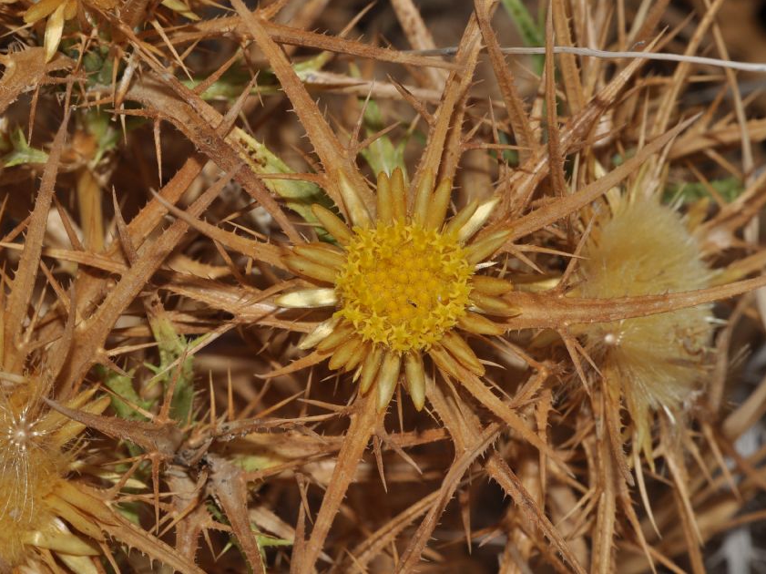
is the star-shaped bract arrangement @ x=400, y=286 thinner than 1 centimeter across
Nope.

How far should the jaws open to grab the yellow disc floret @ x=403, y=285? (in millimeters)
12

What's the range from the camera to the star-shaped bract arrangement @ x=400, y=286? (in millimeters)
116

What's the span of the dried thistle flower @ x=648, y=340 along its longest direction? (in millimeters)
27

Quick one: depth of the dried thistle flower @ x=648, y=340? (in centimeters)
13.0

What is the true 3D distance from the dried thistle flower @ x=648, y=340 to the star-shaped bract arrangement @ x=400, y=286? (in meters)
0.029

